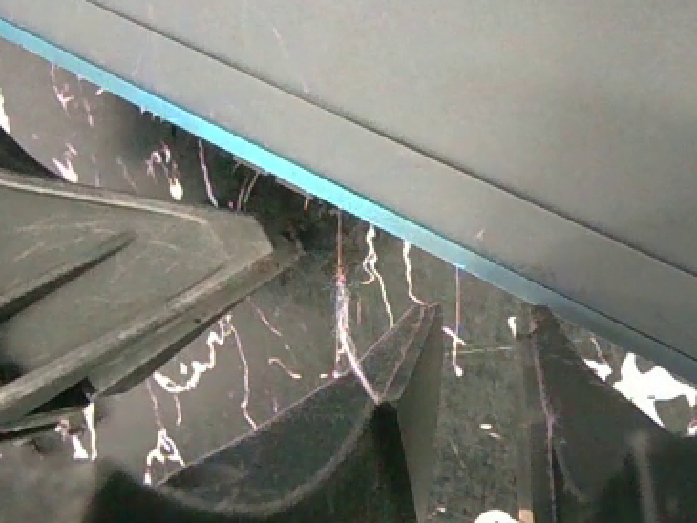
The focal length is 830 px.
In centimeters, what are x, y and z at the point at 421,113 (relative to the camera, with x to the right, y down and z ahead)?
(1.5, -3.0, 16.6)

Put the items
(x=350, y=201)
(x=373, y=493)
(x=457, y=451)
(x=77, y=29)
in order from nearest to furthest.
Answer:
1. (x=373, y=493)
2. (x=350, y=201)
3. (x=77, y=29)
4. (x=457, y=451)

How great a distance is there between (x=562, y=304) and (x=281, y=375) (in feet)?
0.471

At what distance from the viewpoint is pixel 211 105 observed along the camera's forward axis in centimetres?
19.9

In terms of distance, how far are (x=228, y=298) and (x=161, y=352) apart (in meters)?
0.034

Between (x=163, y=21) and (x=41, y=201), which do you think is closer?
(x=163, y=21)

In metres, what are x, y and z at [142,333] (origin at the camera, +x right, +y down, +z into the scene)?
(-0.049, 0.017, 0.218)

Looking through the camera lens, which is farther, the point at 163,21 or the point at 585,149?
the point at 163,21

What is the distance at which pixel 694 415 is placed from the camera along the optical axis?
19.0 cm

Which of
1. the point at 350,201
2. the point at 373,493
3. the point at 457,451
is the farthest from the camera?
the point at 457,451

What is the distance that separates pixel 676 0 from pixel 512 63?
0.107ft

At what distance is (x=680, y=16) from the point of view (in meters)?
0.128

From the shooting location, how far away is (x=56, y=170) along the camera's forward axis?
0.324m

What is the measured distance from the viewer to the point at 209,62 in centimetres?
19.5

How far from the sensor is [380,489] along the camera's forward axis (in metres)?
0.103

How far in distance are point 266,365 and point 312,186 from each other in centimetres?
11.3

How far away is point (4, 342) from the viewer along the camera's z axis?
0.739 ft

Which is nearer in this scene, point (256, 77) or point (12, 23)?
point (256, 77)

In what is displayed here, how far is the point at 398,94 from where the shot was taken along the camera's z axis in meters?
0.167

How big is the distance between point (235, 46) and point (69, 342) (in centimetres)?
8.7

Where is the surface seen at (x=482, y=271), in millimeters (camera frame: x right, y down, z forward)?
(27, 2, 167)

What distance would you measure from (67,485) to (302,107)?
0.149m

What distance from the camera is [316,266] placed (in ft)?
0.841
